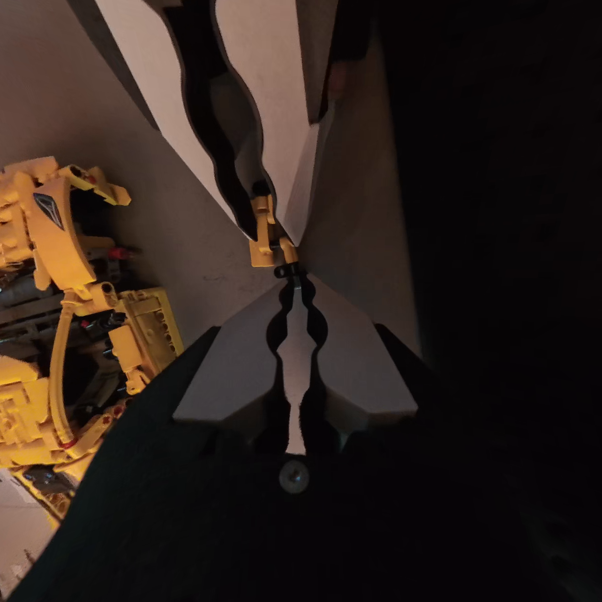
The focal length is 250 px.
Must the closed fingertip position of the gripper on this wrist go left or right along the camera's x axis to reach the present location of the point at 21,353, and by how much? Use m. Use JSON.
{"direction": "left", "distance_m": 0.179}

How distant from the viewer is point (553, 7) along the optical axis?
9.6 cm

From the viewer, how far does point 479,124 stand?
0.11 metres

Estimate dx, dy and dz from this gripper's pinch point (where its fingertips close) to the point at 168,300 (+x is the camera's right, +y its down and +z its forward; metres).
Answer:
(-0.094, 0.014, 0.027)

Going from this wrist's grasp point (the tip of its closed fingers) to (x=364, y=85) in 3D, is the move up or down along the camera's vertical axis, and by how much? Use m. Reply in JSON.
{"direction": "up", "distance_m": 0.097}

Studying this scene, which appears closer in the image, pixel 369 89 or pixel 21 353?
pixel 369 89

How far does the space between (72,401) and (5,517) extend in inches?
9.73

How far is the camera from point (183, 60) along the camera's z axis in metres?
0.09

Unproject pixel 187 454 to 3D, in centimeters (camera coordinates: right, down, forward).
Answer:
(-2.5, 3.4, 5.7)

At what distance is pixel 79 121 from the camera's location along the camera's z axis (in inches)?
6.59

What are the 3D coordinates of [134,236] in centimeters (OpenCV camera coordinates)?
(-11.6, -4.5, 17.5)

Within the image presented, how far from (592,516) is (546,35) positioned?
21.8 centimetres

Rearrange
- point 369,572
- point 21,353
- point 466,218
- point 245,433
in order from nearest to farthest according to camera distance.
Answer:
1. point 369,572
2. point 245,433
3. point 466,218
4. point 21,353

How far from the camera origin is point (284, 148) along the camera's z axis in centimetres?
9.4

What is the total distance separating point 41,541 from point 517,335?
0.45 m

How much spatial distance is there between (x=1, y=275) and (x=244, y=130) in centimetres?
18.4

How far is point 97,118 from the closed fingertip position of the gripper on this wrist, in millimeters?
169

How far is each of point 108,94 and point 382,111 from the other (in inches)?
6.69

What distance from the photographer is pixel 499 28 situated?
0.10m

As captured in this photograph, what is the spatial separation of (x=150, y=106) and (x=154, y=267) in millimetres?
102

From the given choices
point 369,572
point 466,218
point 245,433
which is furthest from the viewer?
point 466,218

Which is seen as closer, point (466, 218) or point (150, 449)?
point (150, 449)

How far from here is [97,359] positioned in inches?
6.95

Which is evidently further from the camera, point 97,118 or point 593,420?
point 97,118

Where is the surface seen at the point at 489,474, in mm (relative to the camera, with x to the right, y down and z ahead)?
(41, 38, 55)

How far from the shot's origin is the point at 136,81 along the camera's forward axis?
0.313 feet

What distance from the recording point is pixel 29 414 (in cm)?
12.9
